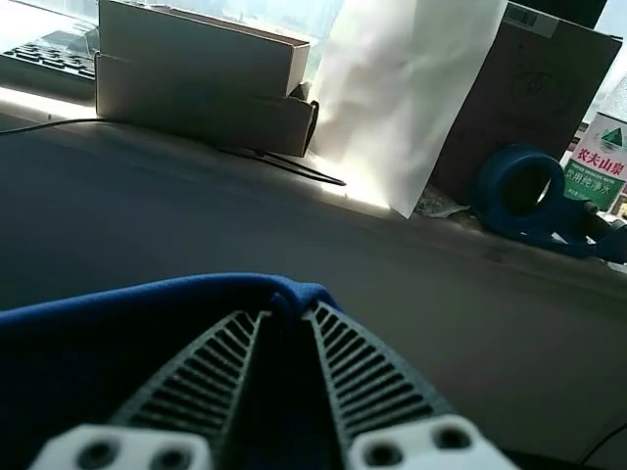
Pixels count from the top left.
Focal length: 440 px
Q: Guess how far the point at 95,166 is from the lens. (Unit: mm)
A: 447
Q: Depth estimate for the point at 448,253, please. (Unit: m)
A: 0.48
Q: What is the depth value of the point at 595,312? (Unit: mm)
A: 506
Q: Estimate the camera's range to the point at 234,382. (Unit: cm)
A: 10
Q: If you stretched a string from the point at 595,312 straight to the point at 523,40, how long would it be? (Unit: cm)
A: 31
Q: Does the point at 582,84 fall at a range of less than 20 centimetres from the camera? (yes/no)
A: No.
